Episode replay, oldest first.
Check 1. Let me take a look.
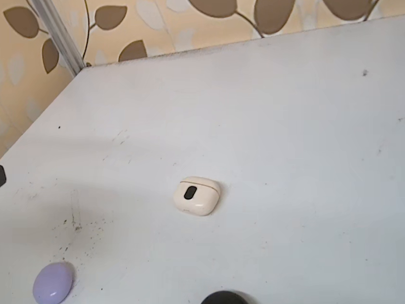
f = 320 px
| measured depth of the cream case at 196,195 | 376 millimetres |
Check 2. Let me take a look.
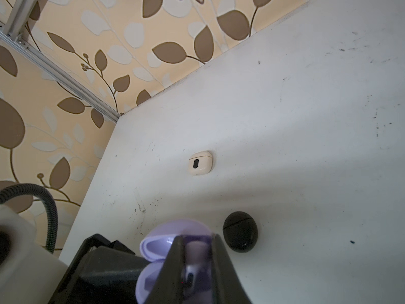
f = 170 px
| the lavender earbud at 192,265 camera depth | 83 millimetres |
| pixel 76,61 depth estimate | 628 millimetres |
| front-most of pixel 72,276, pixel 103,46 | Pixel 72,276 |
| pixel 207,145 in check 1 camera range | 471 millimetres |
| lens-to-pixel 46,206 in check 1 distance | 474 millimetres |
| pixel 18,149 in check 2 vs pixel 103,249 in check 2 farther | Pixel 18,149 in check 2 |
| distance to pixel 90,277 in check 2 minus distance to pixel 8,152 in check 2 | -390 millimetres |
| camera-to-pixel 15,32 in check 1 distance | 731 millimetres |
